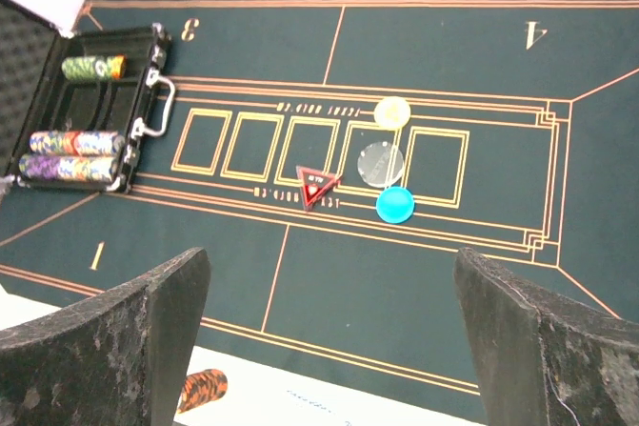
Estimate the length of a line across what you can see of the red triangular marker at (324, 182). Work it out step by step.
Physical size: about 5.5 cm
Endpoints: (301, 188), (338, 180)
Size in pixels = sqrt((338 - 301)^2 + (188 - 180)^2) = 38 px
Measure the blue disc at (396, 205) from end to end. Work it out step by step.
Physical size: about 5.0 cm
Endpoints: (376, 205), (414, 205)
Size in pixels = 414 - 376 = 38 px
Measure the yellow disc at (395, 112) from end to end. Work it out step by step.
Physical size: about 5.2 cm
Endpoints: (373, 112), (409, 112)
Size in pixels = 409 - 373 = 36 px
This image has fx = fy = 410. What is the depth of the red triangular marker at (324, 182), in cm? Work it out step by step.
Distance from the camera = focal length * physical size / size in pixels = 410 * 5.5 / 38 = 59.3 cm
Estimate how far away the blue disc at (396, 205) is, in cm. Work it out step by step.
Distance from the camera = focal length * physical size / size in pixels = 410 * 5.0 / 38 = 53.9 cm
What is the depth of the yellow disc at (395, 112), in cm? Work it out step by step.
Distance from the camera = focal length * physical size / size in pixels = 410 * 5.2 / 36 = 59.2 cm
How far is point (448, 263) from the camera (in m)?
0.514
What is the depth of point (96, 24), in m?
0.801
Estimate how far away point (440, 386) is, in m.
0.476
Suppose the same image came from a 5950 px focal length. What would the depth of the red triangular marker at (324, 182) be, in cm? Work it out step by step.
Distance from the camera = focal length * physical size / size in pixels = 5950 * 5.5 / 38 = 861.2 cm
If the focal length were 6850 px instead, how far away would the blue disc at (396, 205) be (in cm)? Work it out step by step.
Distance from the camera = focal length * physical size / size in pixels = 6850 * 5.0 / 38 = 901.3 cm
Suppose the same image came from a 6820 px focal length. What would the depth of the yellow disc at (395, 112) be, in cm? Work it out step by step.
Distance from the camera = focal length * physical size / size in pixels = 6820 * 5.2 / 36 = 985.1 cm
